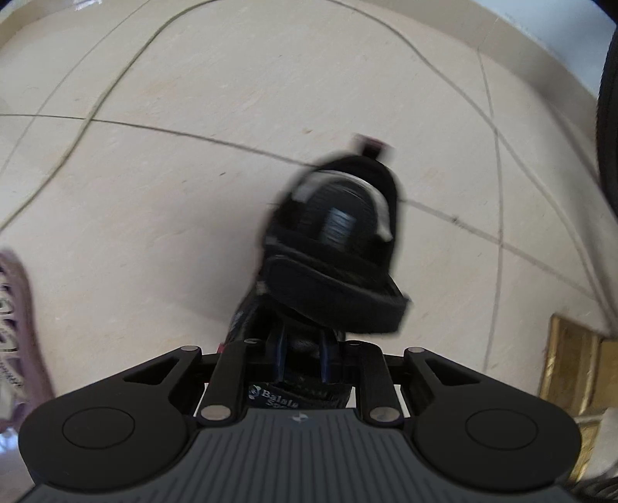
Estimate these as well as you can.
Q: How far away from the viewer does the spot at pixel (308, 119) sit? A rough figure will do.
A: 23 cm
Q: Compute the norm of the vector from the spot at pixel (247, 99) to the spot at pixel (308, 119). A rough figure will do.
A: 6 cm
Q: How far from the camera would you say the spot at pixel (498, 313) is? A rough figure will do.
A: 19 cm
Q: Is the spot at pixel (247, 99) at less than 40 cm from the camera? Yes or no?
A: Yes
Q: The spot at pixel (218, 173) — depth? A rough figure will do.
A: 21 cm
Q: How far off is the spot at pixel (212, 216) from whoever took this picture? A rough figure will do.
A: 20 cm
